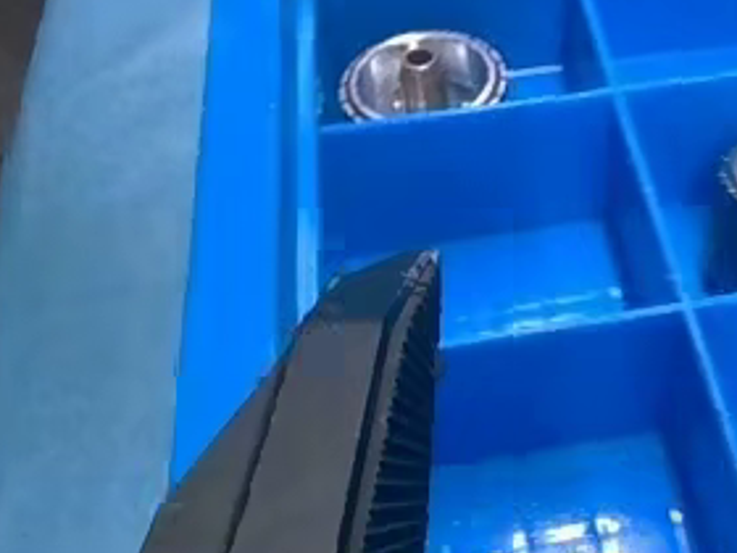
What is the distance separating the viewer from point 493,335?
15.7 cm

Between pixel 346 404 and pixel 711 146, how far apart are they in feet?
0.47

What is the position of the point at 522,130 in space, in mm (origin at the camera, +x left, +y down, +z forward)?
(-29, -27, 191)

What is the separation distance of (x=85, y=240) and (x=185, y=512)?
17.5 centimetres

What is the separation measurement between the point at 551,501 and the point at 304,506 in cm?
11.5

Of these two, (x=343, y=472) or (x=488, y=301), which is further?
(x=488, y=301)

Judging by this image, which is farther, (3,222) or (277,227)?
(3,222)

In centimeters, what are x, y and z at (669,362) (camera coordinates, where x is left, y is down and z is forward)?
(-4.9, 1.4, 16.5)

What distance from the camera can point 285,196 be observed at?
16.7 centimetres

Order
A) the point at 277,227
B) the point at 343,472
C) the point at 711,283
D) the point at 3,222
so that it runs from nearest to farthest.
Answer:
the point at 343,472 < the point at 277,227 < the point at 711,283 < the point at 3,222

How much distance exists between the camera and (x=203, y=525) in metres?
0.07

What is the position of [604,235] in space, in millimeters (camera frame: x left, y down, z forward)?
(-48, -8, 207)

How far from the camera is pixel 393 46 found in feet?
0.70

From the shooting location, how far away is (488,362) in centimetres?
16.1

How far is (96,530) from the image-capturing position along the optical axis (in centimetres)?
19.0

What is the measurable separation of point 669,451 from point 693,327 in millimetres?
28

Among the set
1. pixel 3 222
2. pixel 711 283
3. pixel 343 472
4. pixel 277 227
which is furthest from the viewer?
pixel 3 222

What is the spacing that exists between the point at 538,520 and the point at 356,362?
0.11 metres

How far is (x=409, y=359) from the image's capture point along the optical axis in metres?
0.08

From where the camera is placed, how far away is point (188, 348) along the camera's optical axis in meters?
0.15

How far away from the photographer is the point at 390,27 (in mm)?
226

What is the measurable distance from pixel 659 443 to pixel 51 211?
144 millimetres
